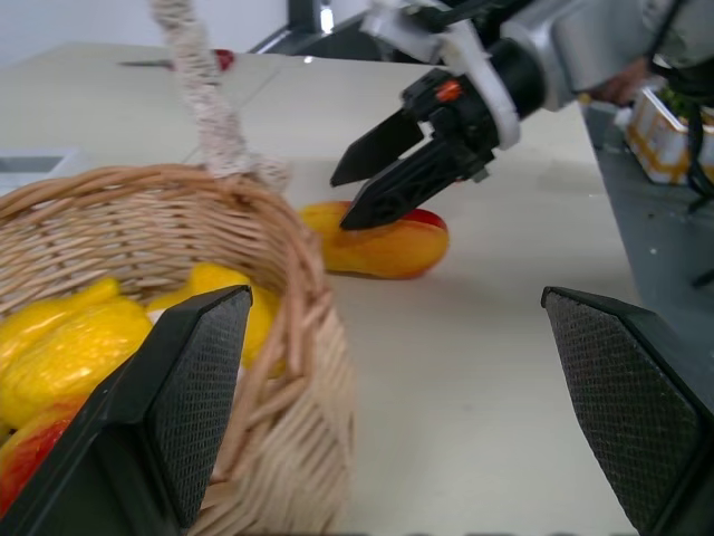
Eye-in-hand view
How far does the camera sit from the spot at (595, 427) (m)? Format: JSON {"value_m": 0.082}
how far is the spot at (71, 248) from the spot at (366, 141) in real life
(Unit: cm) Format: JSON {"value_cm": 19.3}
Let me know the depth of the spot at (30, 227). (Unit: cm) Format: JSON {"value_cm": 21.4}
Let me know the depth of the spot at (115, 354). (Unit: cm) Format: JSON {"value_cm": 19.8}
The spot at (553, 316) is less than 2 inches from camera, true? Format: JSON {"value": false}
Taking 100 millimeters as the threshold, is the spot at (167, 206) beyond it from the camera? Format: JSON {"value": true}
